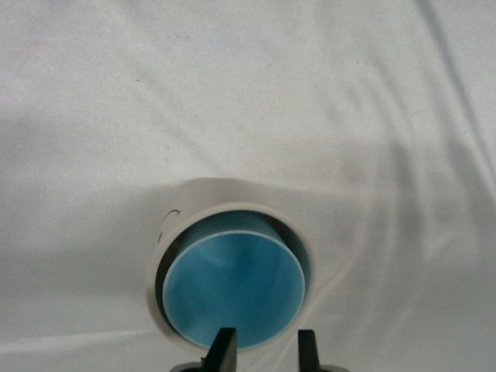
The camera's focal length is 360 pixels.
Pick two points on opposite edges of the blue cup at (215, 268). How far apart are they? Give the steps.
Physical size ≈ 7.7 cm
Edges: (186, 231), (270, 338)
Size in the image = √((270 - 186)² + (338 - 231)²) = 136 px
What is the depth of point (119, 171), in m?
0.24
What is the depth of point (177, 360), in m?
0.29
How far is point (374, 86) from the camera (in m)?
0.27
